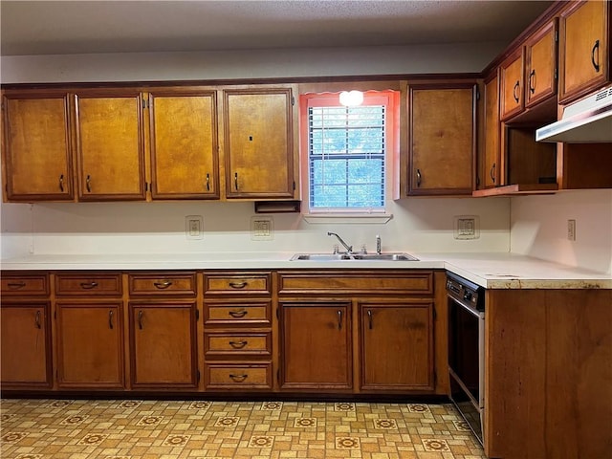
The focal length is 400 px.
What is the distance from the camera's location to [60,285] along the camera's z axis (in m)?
2.53

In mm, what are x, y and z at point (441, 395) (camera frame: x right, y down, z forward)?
(836, 1025, 2457)

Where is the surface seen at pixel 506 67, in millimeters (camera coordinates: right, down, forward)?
(1143, -925, 2270)

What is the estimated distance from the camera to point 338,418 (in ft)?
7.57

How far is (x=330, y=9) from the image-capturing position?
7.73ft

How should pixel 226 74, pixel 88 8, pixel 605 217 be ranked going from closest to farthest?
1. pixel 605 217
2. pixel 88 8
3. pixel 226 74

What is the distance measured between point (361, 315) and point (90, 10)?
96.1 inches

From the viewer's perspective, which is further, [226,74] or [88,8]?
[226,74]

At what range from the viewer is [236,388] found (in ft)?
8.17

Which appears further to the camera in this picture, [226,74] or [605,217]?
[226,74]

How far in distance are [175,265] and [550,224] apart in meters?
2.30

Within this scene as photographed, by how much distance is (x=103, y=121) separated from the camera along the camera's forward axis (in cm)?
271

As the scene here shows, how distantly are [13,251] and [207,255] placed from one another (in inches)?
62.0

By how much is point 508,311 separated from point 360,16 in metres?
1.90

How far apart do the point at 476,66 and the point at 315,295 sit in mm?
2014

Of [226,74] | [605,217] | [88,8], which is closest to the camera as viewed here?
[605,217]

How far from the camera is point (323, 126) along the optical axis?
302 cm

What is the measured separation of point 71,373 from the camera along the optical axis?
255cm

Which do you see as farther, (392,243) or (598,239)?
(392,243)

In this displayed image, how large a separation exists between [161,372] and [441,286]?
5.98 ft

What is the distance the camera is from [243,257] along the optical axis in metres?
2.62

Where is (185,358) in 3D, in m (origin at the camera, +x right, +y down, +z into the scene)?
(-0.76, 0.81, 2.49)

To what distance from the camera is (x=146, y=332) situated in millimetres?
2506
